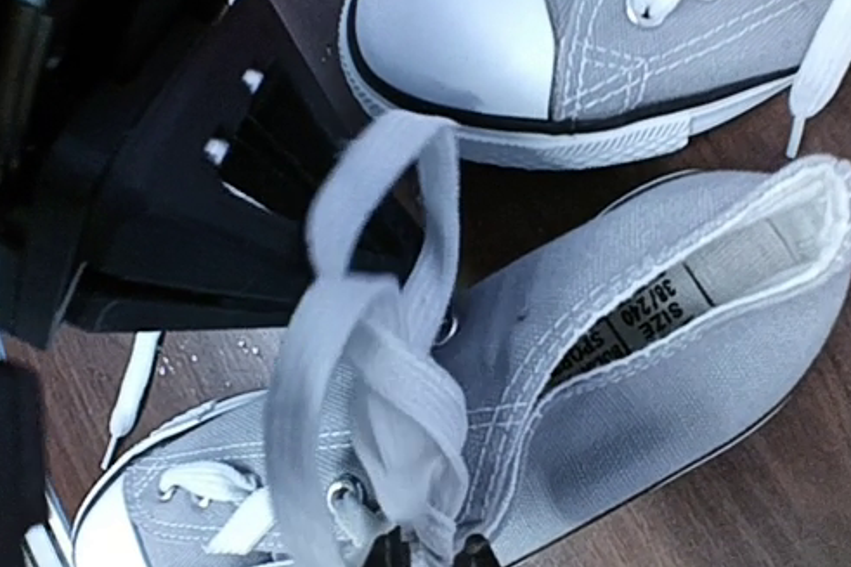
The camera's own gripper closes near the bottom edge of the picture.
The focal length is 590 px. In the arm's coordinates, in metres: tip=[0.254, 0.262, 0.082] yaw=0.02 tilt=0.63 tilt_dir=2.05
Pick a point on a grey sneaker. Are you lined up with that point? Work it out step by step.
Grey sneaker: pixel (591, 13)
Going straight down, the gripper lands at: (430, 559)
Gap right in the picture ≈ 0.031 m
Gap up in the picture ≈ 0.107 m
Picture right, in the arm's axes = (cos(yaw), sin(yaw)) = (cos(0.02), sin(0.02)) = (1.000, 0.020)
Picture up, in the arm's axes = (-sin(yaw), cos(yaw)) = (-0.020, 1.000)
Move = gap right · picture right + gap up · picture up = 0.031 · (1.000, 0.020) + 0.107 · (-0.020, 1.000) = (0.029, 0.108) m
Goal = tip + move = (0.254, 0.262) + (0.029, 0.108) = (0.283, 0.370) m
Length of the move = √(0.029² + 0.108²) = 0.112 m
Lined up (within 0.02 m)? 0.112 ≥ 0.02, so no
